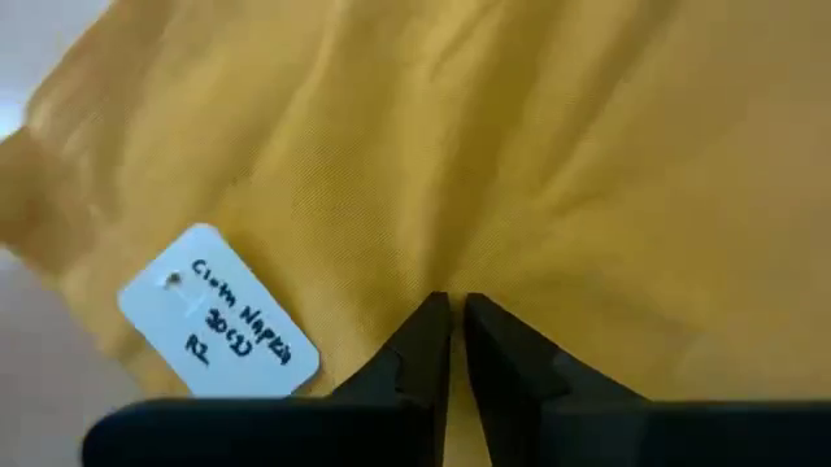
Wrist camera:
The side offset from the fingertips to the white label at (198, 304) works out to 7.0 centimeters to the left.
